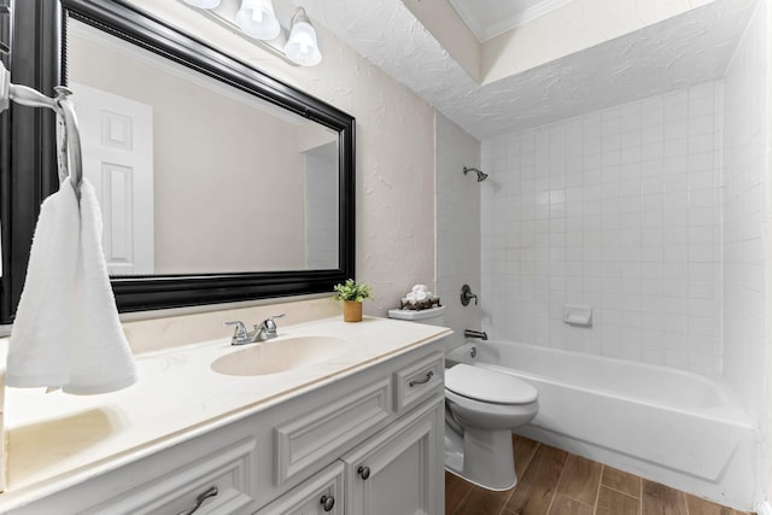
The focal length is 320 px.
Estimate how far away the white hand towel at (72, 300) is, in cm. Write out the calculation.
Edge pixels: (68, 178), (68, 392)
Real span ≈ 31.9 cm
Span in pixels = 392 - 178 = 214 px
Distance = focal length * real span / span in pixels = 320 * 31.9 / 214 = 47.7 cm
